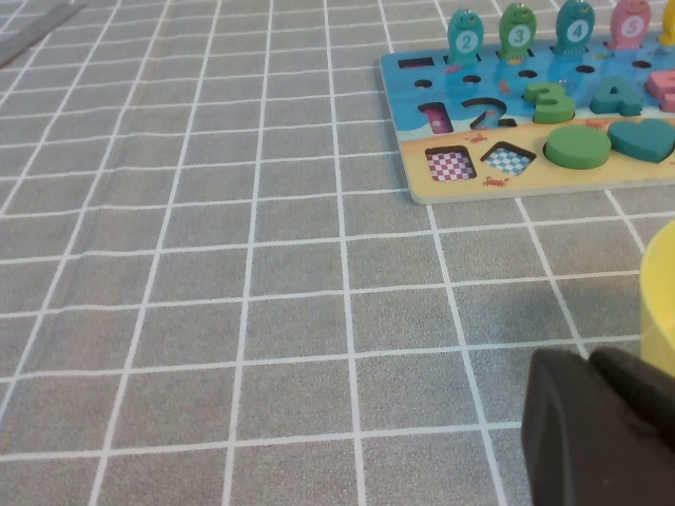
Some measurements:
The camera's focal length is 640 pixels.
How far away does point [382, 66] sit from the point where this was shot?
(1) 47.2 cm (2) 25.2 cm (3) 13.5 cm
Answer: (1) 47.2 cm
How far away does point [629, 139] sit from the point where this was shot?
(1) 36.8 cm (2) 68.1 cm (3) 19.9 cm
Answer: (1) 36.8 cm
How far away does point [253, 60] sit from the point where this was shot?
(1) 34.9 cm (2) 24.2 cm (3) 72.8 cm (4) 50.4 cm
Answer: (4) 50.4 cm
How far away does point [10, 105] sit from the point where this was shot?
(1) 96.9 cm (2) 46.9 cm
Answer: (2) 46.9 cm
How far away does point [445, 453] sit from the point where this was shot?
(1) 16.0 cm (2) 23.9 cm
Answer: (2) 23.9 cm
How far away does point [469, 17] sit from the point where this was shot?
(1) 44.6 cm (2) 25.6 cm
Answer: (1) 44.6 cm
